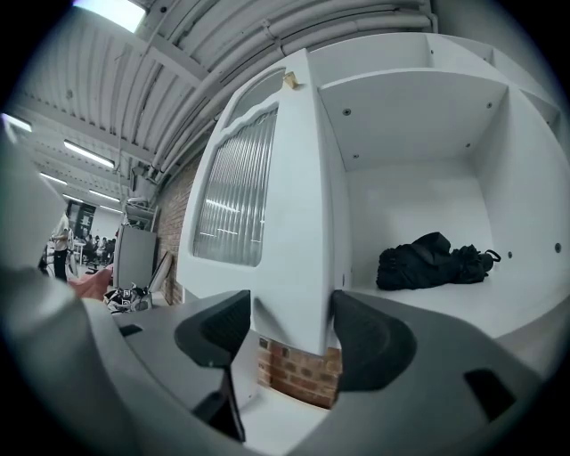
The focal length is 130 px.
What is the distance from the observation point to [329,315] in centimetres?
9.5

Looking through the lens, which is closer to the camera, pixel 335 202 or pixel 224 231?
pixel 335 202

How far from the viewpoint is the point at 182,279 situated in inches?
8.11

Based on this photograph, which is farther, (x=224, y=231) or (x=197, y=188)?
(x=197, y=188)

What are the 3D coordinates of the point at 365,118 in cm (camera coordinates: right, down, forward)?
(14.5, -20.3, 19.0)

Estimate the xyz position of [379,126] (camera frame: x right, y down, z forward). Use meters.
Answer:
(0.181, -0.199, 0.196)

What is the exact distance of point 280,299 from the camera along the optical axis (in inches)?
3.77

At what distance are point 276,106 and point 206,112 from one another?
4.343 feet

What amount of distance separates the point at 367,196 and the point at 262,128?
0.285 metres

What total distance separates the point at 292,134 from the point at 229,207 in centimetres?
12.4

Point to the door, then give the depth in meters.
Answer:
(294, 222), 0.104 meters

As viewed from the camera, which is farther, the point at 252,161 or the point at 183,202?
the point at 183,202

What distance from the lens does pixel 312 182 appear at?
103 millimetres

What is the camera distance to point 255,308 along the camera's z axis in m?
0.112

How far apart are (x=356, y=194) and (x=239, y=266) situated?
32.7cm

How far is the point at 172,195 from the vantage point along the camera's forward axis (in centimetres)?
158.8

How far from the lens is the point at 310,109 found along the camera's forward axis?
0.407ft

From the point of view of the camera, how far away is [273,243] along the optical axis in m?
0.110
